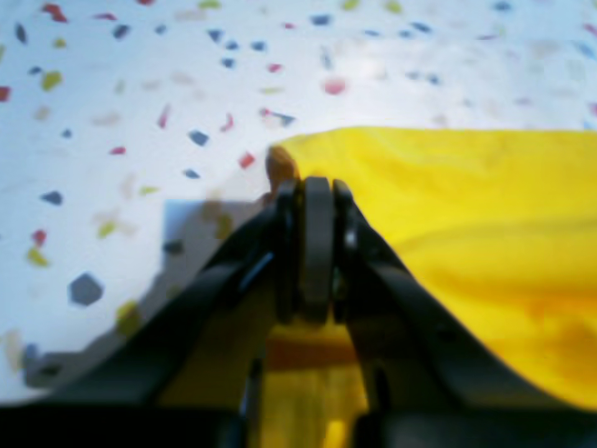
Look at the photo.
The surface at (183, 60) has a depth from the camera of 18.5 centimetres.
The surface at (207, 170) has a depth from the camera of 16.5 centimetres.
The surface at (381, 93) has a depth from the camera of 17.9 centimetres.
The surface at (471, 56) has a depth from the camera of 18.6 centimetres.
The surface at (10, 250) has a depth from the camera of 15.3 centimetres.
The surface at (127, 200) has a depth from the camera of 16.0 centimetres.
